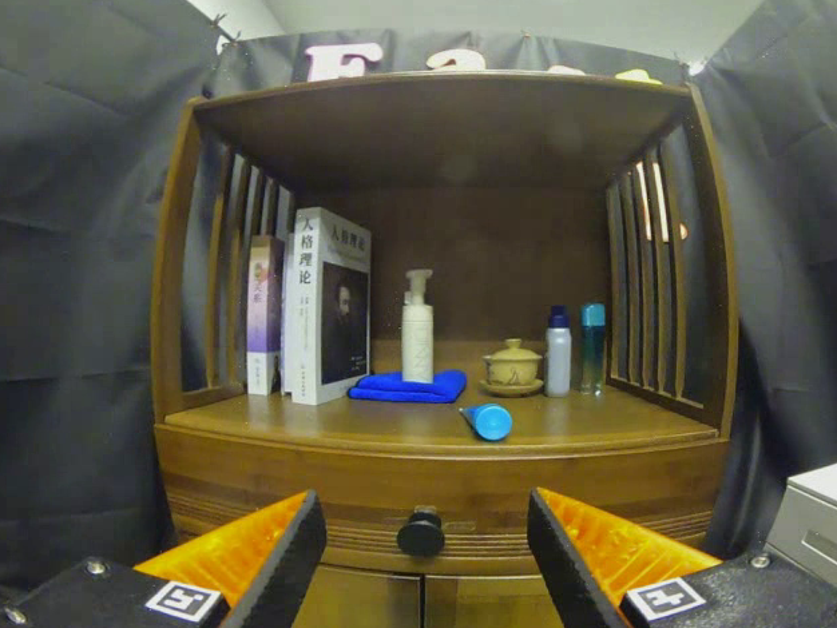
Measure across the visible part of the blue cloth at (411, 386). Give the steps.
Real size ≈ 14.4 cm
Edges: (354, 386), (465, 386)
Size in the image = 465 - 354 = 111 px
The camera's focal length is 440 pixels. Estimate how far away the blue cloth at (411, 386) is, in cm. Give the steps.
Distance = focal length · real size / size in the image = 440 · 14.4 / 111 = 57.1 cm
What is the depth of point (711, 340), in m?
0.347
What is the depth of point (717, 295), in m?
0.340
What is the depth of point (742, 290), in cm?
103.3
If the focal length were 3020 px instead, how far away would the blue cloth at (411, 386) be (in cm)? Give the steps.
Distance = focal length · real size / size in the image = 3020 · 14.4 / 111 = 391.8 cm
